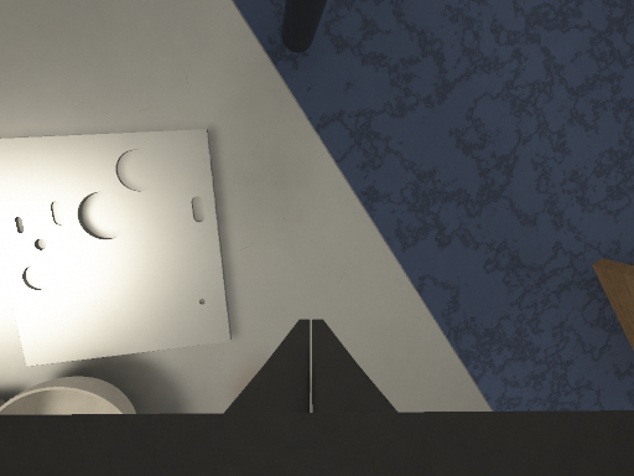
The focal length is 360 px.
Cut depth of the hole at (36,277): 0.005m
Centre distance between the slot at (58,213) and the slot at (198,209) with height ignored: 0.125m
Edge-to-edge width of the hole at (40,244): 0.011m
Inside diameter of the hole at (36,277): 0.025m
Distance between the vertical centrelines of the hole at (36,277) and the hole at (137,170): 0.139m
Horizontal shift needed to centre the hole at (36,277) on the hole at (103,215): 0.086m
